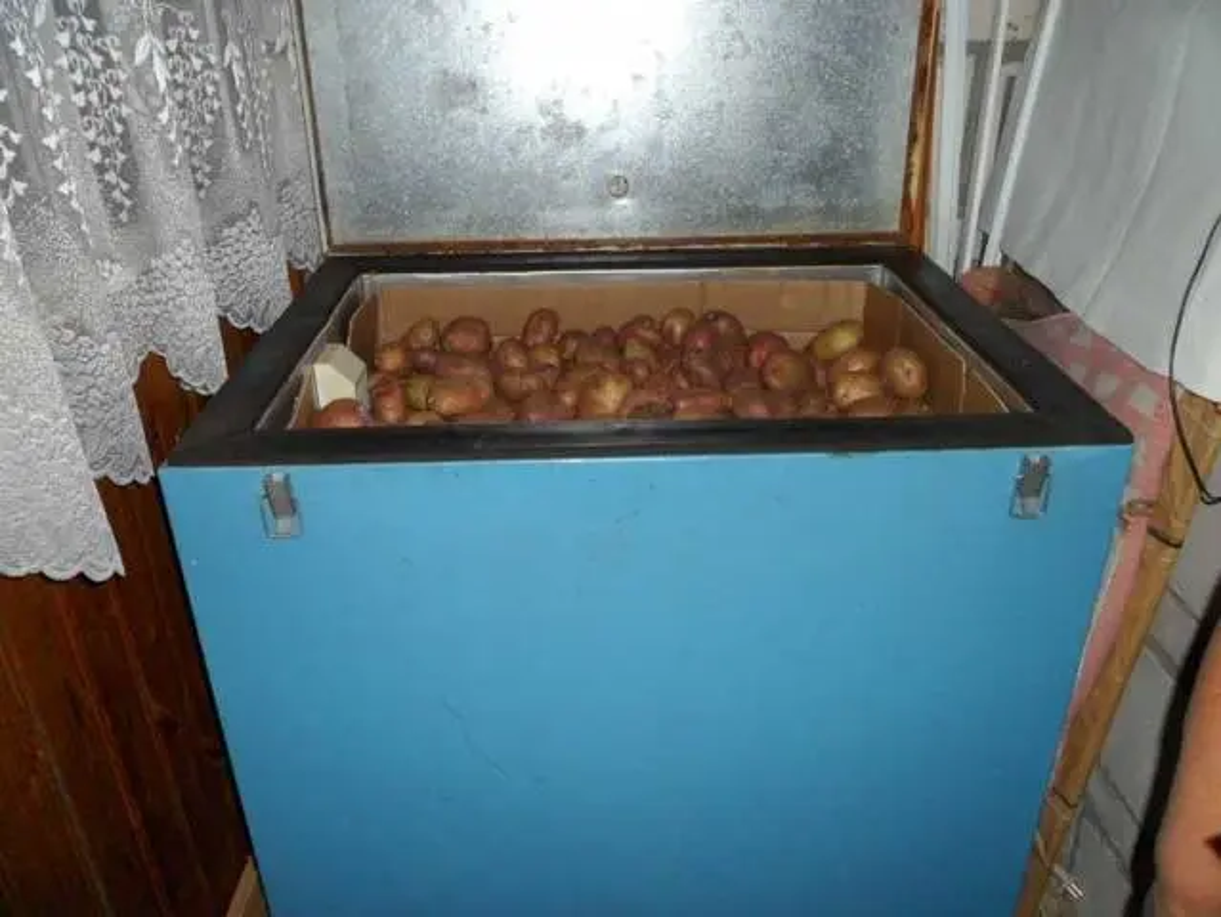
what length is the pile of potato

approx. 0.77 m

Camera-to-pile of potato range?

approx. 1.79 m

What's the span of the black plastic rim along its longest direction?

approx. 0.86 m

